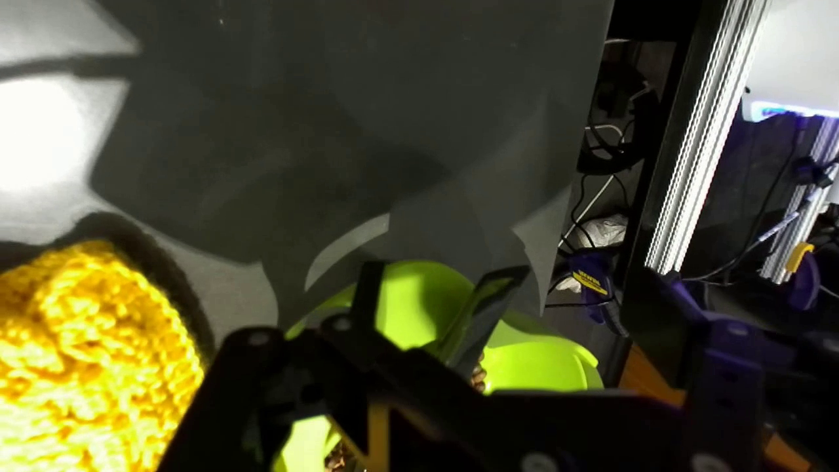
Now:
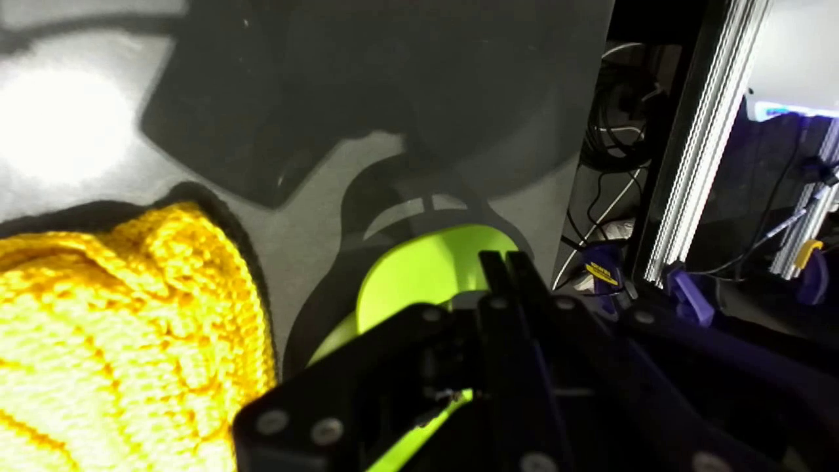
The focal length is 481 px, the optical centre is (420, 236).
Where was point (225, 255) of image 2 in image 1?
[149, 307]
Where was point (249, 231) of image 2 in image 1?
[186, 268]
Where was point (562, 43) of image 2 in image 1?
[558, 38]
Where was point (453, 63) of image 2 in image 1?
[433, 62]
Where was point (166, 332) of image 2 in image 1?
[67, 414]
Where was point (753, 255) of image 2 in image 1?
[744, 260]
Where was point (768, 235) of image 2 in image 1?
[760, 239]
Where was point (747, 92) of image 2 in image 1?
[744, 91]
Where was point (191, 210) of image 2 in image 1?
[98, 253]
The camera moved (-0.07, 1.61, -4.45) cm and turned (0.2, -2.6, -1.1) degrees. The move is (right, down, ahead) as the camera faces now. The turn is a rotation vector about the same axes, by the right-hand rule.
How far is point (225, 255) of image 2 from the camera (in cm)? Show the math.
In image 1: (149, 307)
Lens distortion: small
Corrected for the turn = (149, 307) rotated by (-0.2, 2.6, 1.1) degrees = (176, 302)
Shift in x = 176 - 225 = -49 px
Pixels from centre = 176 - 420 = -244 px
Depth = (focal length × move right - pixels from centre × move ahead) / shift = (481 × (-0.07) - (-244) × (-4.45)) / (-49) = (-33.67 - 1085.8) / (-49) = -1119.47 / (-49) = 22.8 cm
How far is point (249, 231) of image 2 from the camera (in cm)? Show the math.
In image 1: (186, 268)
Lens distortion: small
Corrected for the turn = (186, 268) rotated by (-0.2, 2.6, 1.1) degrees = (212, 265)
Shift in x = 212 - 249 = -37 px
Pixels from centre = 212 - 420 = -208 px
Depth = (focal length × move right - pixels from centre × move ahead) / shift = (481 × (-0.07) - (-208) × (-4.45)) / (-37) = (-33.67 - 925.6) / (-37) = -959.27 / (-37) = 25.9 cm
